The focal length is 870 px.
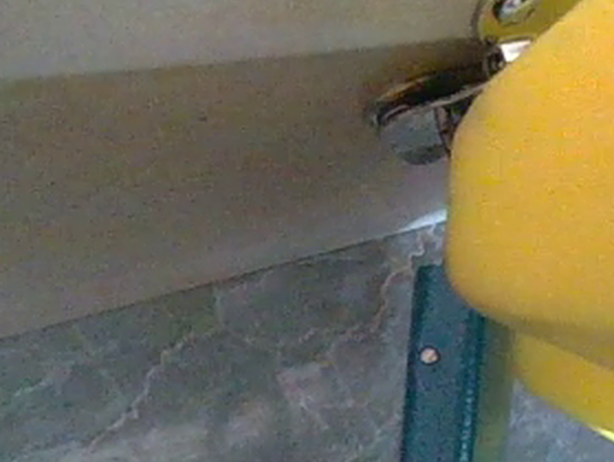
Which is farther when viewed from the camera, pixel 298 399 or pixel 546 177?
pixel 298 399

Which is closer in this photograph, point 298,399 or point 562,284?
point 562,284

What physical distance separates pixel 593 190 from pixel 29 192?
5.1cm

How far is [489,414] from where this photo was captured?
0.085 metres

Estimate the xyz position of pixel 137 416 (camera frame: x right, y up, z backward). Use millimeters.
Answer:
(-24, -27, -126)

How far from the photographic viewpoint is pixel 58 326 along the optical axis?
0.128m

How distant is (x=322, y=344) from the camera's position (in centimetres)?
14.0

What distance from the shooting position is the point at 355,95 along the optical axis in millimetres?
86

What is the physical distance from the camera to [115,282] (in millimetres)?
117

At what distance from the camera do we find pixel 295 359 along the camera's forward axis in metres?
0.137

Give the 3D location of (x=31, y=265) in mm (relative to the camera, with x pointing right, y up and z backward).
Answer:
(-29, -4, -98)

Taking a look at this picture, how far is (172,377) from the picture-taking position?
13.0 cm

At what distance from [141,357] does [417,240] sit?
0.172 feet

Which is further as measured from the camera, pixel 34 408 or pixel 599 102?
pixel 34 408

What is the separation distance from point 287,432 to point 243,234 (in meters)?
0.035

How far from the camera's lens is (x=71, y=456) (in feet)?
0.397

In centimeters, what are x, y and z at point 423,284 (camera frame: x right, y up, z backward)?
(1.2, -0.6, -8.9)

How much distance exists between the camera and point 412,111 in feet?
0.287

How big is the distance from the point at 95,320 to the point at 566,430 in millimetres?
82

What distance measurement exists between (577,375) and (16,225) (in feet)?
0.205
